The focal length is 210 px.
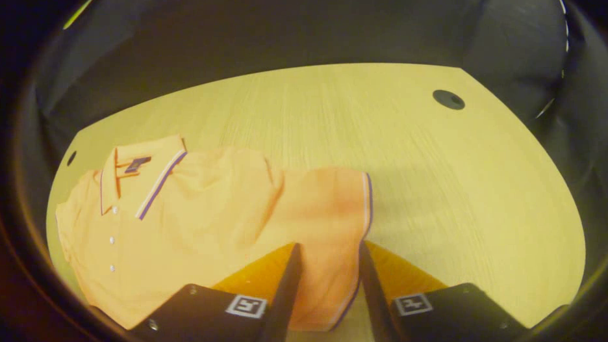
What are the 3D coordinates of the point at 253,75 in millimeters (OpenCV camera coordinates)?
(-105, -211, 363)

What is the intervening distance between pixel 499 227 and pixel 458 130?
0.165m

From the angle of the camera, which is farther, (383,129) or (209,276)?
(383,129)

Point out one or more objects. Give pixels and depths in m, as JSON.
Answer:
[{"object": "pale wood-grain counter", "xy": [432, 194], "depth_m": 0.178}]

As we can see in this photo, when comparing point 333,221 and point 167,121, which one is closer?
point 333,221

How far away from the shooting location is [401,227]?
0.534 ft

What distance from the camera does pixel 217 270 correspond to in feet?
0.507

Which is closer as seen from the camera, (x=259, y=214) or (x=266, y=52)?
(x=259, y=214)

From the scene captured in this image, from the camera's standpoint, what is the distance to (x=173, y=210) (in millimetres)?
196

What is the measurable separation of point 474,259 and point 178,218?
29.8 centimetres

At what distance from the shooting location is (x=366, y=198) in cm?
18.3

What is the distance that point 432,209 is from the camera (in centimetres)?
16.9

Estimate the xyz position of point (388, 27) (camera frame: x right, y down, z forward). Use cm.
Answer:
(15.2, -31.0, 28.3)

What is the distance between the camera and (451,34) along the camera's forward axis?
0.269m

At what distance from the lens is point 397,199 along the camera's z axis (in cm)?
18.0

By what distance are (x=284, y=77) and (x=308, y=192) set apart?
264mm

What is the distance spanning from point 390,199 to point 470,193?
98 mm

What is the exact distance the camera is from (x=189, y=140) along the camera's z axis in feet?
0.858
